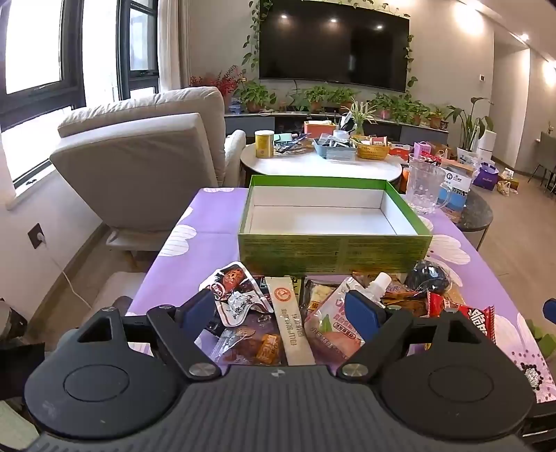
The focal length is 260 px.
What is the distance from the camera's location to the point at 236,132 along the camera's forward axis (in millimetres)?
1168

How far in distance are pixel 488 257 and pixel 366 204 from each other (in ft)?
4.141

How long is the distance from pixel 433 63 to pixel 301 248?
311.6 centimetres

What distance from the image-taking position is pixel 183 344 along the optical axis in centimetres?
7.2

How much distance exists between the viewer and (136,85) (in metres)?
1.638

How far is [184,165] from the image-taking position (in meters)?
0.697

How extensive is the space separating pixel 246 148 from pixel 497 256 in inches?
63.65

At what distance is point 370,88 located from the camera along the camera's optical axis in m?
2.318

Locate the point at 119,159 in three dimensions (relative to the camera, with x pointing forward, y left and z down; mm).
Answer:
(639, 462, -215)

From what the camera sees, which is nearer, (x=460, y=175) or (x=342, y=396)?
(x=342, y=396)

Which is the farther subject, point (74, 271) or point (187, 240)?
point (74, 271)

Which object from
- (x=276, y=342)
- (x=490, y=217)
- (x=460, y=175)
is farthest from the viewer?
(x=490, y=217)

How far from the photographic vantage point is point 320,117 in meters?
2.327

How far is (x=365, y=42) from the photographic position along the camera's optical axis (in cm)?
201.3

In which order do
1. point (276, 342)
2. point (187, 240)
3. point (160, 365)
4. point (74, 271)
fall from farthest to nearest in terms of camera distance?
point (74, 271) → point (187, 240) → point (276, 342) → point (160, 365)

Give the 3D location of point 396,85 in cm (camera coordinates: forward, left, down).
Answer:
(226.2, -128.0, -159.3)

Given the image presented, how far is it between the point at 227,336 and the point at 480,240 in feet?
3.789

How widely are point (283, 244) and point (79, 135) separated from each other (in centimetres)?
73.9

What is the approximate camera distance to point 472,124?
2302mm

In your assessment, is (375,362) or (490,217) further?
(490,217)

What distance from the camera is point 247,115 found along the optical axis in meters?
2.323

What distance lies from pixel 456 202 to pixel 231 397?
1.030m

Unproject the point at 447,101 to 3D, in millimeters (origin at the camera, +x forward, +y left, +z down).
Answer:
(2310, -2006, -1560)
